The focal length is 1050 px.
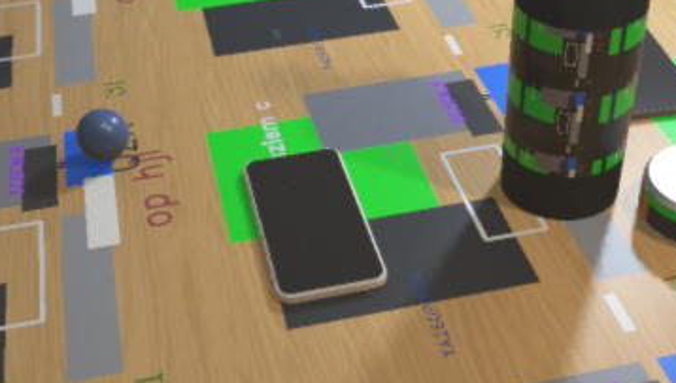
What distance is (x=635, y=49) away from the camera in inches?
26.96

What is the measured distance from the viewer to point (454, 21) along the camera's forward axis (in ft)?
3.242

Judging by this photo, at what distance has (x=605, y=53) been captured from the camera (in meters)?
0.671

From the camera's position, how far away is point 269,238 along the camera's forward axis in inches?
29.18

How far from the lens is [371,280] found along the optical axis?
2.310 ft

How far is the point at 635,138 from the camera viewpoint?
2.730 ft

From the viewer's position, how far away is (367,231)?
74.4cm
